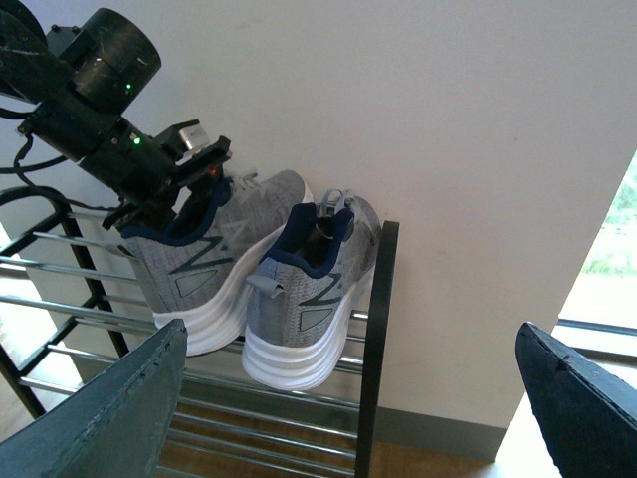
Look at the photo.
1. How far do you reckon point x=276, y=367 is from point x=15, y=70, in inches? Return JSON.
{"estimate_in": 10.9}
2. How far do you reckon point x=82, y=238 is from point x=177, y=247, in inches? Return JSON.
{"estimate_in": 15.9}
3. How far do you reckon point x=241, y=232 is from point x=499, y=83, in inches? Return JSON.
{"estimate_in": 12.7}
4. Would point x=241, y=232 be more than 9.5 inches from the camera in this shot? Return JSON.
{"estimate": true}
